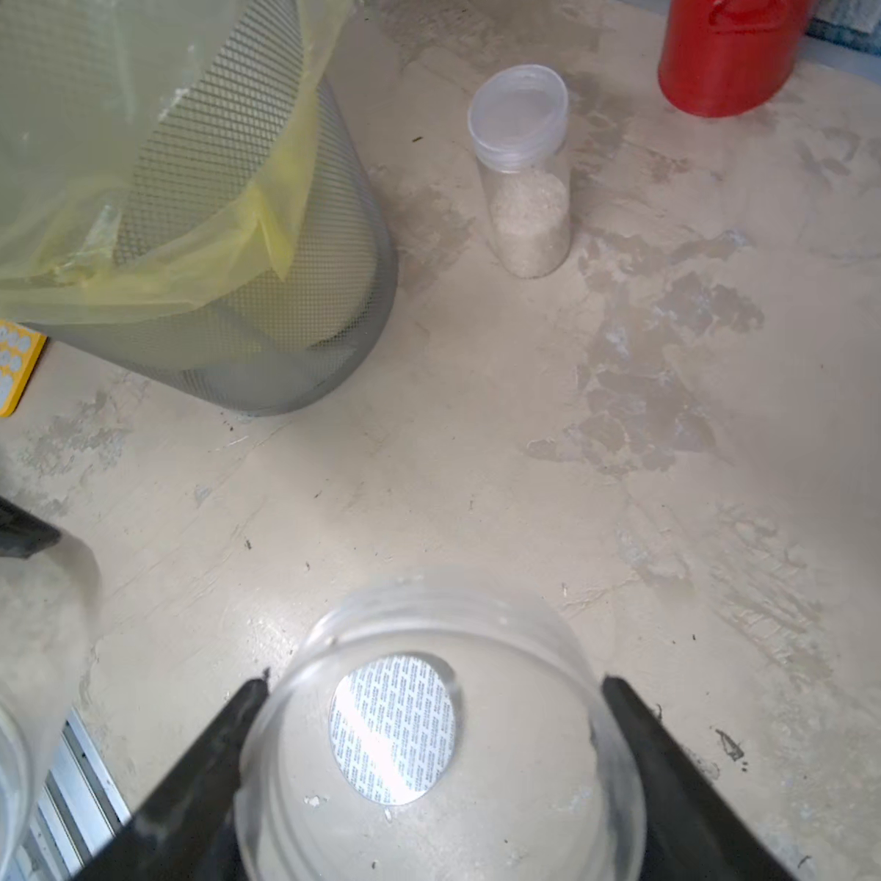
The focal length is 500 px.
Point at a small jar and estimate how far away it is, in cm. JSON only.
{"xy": [521, 102], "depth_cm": 27.5}
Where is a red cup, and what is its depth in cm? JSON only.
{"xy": [731, 41], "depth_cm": 32.1}
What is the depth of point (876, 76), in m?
0.349
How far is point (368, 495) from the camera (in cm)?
36.7
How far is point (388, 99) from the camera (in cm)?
46.8
